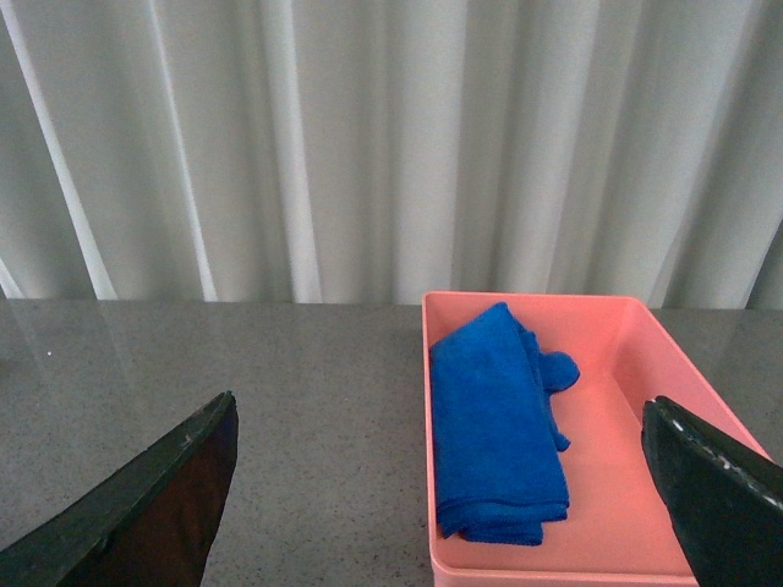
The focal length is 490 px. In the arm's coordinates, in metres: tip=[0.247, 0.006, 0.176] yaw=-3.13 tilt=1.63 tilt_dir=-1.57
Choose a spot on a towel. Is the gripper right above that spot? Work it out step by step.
Towel: pixel (499, 422)
Spot straight below the gripper: below the image
Gap right in the image ~ 0.082 m
Gap up in the image ~ 0.249 m
Image right, in the arm's axes = (cos(yaw), sin(yaw)) = (cos(-3.13), sin(-3.13)) = (-1.000, -0.012)
Image up, in the arm's axes = (-sin(yaw), cos(yaw)) = (0.012, -1.000)
Move = gap right * image right + gap up * image up = 0.082 * (-1.000, -0.012) + 0.249 * (0.012, -1.000) = (-0.079, -0.250) m
Target = tip + move = (0.247, 0.006) + (-0.079, -0.250) = (0.168, -0.244) m
Distance to move = sqrt((-0.079)**2 + (-0.250)**2) = 0.262 m
Lined up (within 0.02 m)? 0.262 >= 0.02, so no
